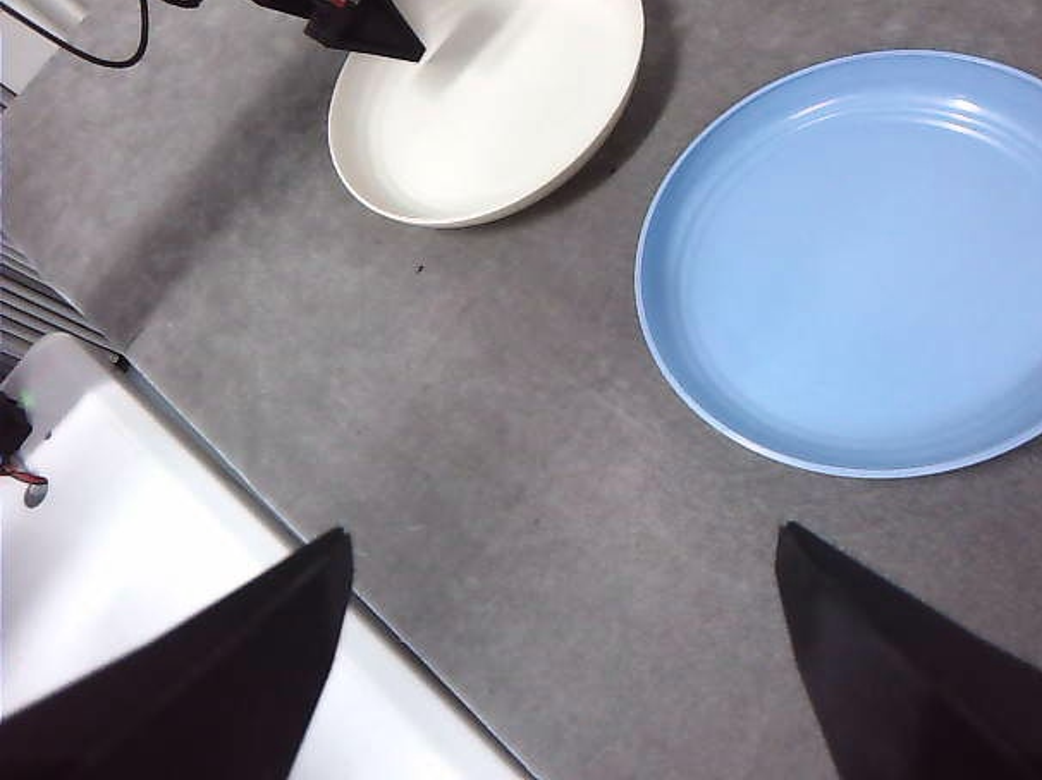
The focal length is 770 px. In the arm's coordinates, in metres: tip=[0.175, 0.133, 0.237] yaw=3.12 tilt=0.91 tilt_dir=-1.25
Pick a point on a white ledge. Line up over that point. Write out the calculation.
White ledge: at (138, 559)
Spot straight below the gripper: (779, 674)
Error right in the picture ≈ -0.340 m
Error up in the picture ≈ 0.069 m
Picture right, in the arm's axes = (cos(yaw), sin(yaw)) = (cos(3.12), sin(3.12)) = (-1.000, 0.022)
Picture up, in the arm's axes = (-sin(yaw), cos(yaw)) = (-0.022, -1.000)
Move = error right × picture right + error up × picture up = -0.340 × (-1.000, 0.022) + 0.069 × (-0.022, -1.000) = (0.338, -0.076) m
Goal = tip + move = (0.175, 0.133) + (0.338, -0.076) = (0.513, 0.057) m
Distance to move = √(0.338² + (-0.076)²) = 0.346 m
Lined up before the move (within 0.02 m)? 0.346 ≥ 0.02, so no
